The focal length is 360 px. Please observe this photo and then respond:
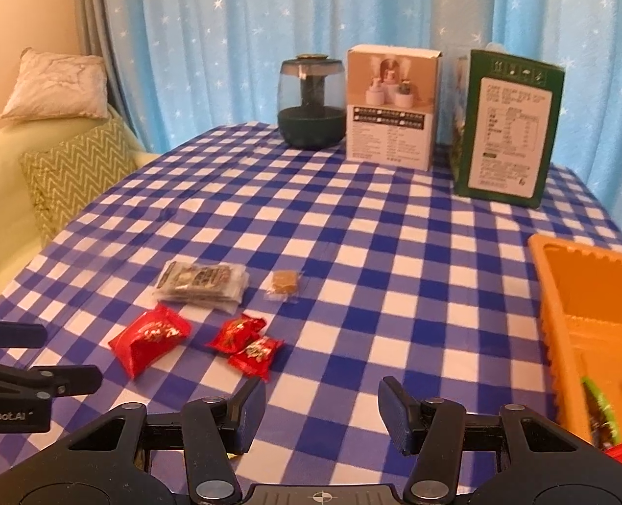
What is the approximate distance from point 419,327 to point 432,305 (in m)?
0.03

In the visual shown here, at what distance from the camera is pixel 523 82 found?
0.35m

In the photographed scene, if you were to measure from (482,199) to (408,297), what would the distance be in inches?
9.31

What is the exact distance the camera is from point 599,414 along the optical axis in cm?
15.9

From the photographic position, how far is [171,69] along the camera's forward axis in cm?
111.6

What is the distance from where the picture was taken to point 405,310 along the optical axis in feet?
0.97

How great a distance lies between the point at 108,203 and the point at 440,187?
48.8 cm

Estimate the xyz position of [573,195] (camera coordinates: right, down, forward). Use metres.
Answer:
(0.423, -0.106, 0.481)

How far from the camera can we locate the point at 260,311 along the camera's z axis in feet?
1.00

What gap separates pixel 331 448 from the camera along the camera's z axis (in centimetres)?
20.0

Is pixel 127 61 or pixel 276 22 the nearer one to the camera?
pixel 276 22

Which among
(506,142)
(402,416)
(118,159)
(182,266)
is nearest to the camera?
(402,416)

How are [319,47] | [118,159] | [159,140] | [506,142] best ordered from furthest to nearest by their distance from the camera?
[159,140]
[118,159]
[319,47]
[506,142]

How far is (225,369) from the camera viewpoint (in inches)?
10.03

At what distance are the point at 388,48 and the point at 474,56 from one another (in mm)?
171

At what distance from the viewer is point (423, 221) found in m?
0.41

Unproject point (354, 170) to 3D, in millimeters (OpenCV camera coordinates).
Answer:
(64, -124, 540)

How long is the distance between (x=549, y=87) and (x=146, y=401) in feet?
1.73

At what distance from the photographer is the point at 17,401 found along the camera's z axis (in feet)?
0.38

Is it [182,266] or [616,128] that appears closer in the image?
[182,266]

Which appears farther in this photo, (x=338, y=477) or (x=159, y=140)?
(x=159, y=140)

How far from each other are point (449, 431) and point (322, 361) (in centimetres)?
19.3

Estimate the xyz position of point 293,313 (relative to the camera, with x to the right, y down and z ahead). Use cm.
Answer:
(-1.5, 5.0, 30.1)
